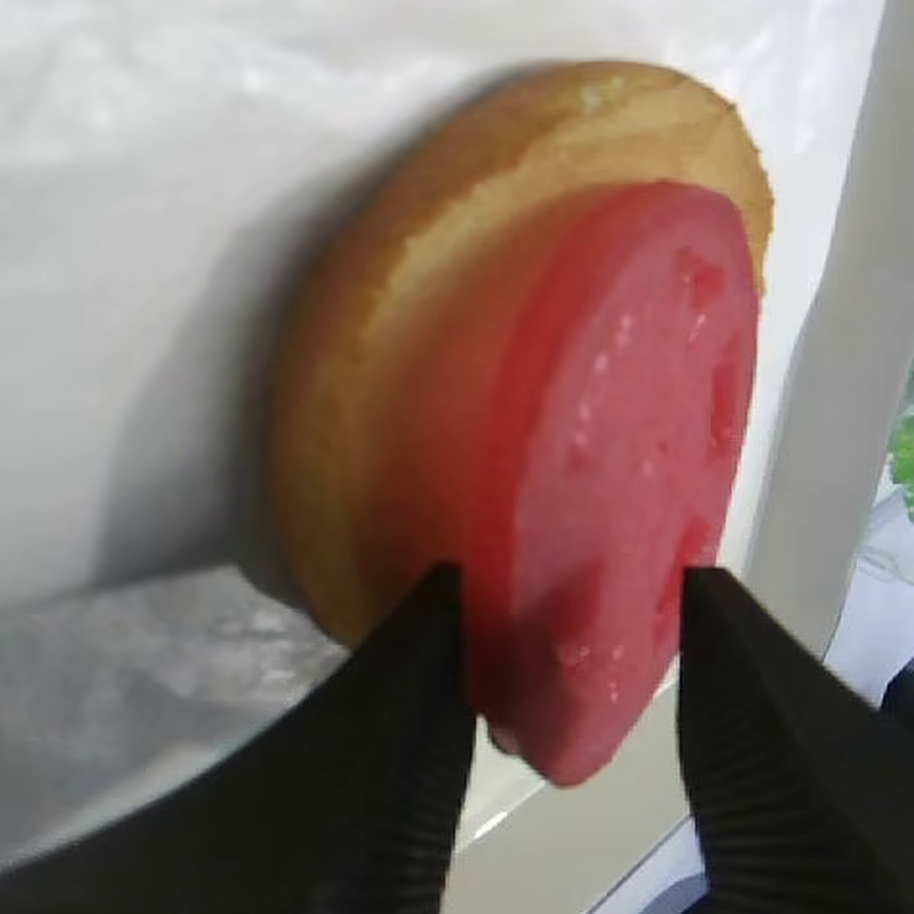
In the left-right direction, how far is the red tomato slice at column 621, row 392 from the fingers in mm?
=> 4 mm right
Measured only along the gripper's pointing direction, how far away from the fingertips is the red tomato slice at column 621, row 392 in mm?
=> 6 mm
